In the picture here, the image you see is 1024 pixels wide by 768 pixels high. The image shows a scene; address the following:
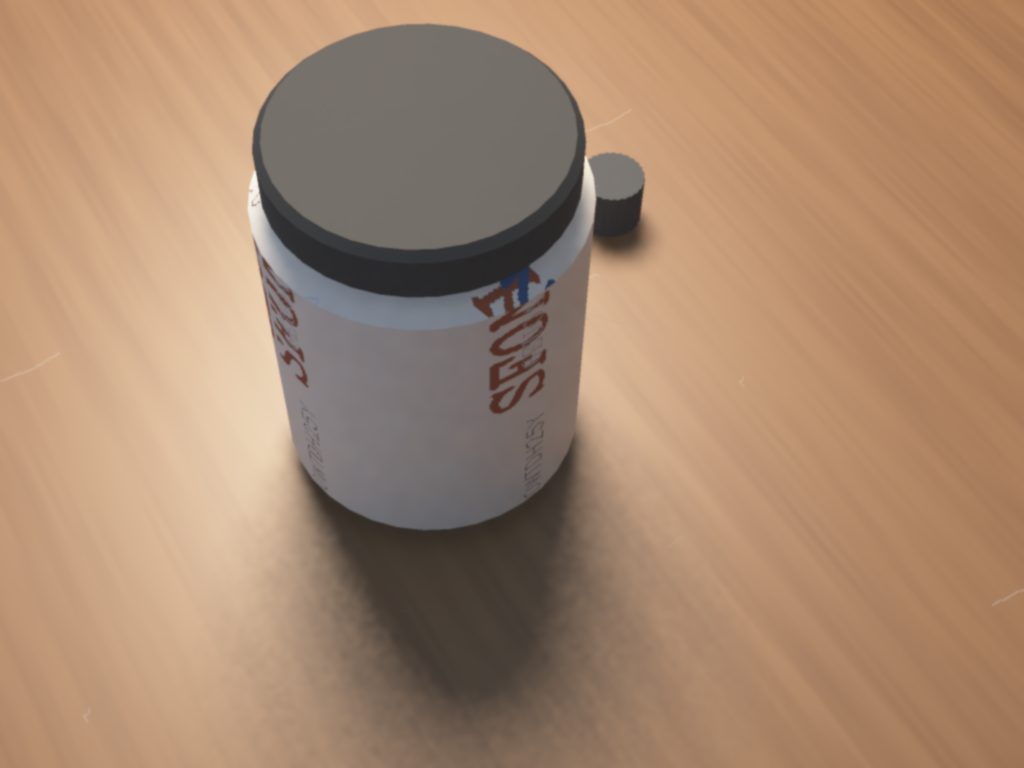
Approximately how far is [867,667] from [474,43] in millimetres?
180

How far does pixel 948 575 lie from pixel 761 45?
0.670 feet

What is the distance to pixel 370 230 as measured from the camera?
0.30 metres

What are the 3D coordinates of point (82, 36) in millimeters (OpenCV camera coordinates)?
(-145, -117, 496)

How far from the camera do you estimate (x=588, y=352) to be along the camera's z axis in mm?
421

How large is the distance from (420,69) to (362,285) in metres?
0.06

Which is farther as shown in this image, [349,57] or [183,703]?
[183,703]

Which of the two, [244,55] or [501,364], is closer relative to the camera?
[501,364]

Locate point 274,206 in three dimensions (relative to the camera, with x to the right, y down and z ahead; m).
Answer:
(-0.050, -0.037, 0.307)

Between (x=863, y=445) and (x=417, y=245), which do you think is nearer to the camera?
(x=417, y=245)

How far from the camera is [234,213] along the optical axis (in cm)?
45.1

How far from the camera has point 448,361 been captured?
0.32m

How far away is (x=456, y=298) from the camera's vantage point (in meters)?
0.31

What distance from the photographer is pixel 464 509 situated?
0.37m

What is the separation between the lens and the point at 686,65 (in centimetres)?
49.2

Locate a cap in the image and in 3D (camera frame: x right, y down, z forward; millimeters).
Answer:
[616,193], at (31, -56, 435)

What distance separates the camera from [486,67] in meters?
0.33

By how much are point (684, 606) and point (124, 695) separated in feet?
0.46
